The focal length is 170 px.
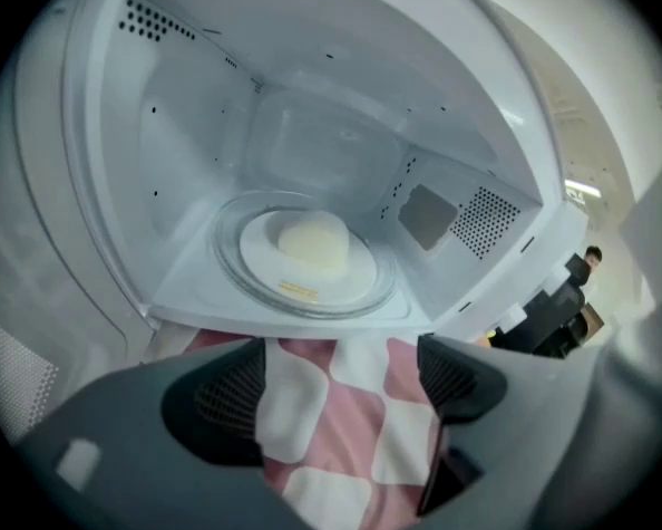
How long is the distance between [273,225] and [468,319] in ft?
0.900

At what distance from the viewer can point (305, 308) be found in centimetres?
14.9

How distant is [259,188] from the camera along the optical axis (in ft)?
0.912

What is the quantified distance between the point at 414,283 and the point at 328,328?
141 mm

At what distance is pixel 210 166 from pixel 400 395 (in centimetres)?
35.4

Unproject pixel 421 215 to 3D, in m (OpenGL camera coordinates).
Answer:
(0.139, 0.074, -0.230)

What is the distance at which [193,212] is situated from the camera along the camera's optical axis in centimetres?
14.9

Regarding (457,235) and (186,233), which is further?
(457,235)

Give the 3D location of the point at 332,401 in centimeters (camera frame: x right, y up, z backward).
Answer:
(0.0, -12.8, -13.5)

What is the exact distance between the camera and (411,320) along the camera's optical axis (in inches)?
7.26

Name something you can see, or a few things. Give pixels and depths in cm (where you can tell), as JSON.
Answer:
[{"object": "dish", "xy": [310, 250], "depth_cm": 16.9}, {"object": "glass turntable", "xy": [231, 250]}]

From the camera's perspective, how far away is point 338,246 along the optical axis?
0.176 meters

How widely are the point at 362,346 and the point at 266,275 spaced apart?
0.133m

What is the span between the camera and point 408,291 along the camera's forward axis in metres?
0.210

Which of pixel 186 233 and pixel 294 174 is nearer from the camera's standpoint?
pixel 186 233

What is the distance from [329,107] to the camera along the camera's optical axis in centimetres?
21.3

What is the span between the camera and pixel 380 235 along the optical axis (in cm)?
29.6

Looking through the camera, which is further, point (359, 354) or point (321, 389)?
point (359, 354)
